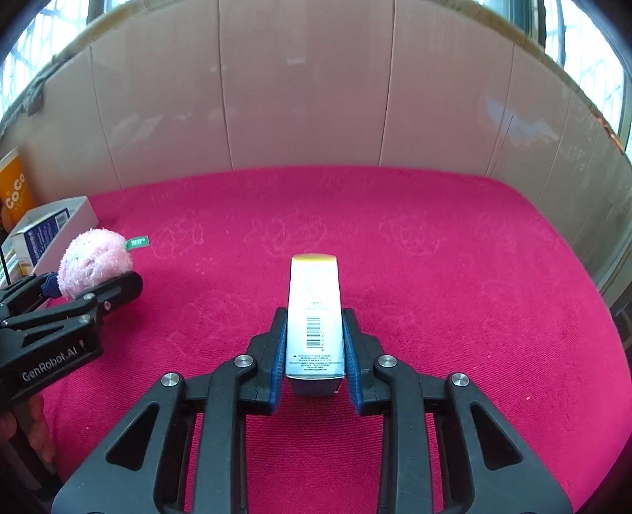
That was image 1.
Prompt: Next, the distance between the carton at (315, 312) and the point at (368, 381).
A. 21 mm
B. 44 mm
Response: B

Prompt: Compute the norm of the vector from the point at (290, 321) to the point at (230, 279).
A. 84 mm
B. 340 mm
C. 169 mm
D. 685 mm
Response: A

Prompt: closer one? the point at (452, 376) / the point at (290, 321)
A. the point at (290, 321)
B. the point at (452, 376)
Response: B

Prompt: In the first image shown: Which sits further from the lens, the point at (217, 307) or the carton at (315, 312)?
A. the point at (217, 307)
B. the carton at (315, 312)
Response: A

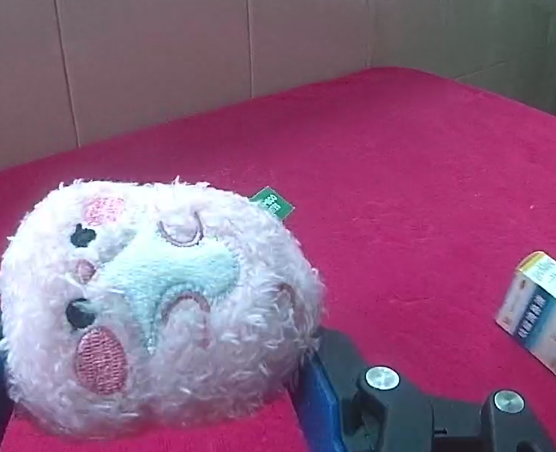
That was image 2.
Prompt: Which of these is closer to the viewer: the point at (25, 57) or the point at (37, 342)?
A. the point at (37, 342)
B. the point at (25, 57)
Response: A

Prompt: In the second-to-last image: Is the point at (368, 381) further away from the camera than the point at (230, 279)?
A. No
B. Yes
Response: A

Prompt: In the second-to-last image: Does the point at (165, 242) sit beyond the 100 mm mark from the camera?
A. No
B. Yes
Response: B

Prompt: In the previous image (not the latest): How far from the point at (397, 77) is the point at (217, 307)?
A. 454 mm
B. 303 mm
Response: B

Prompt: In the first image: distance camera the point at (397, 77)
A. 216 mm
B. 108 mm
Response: A

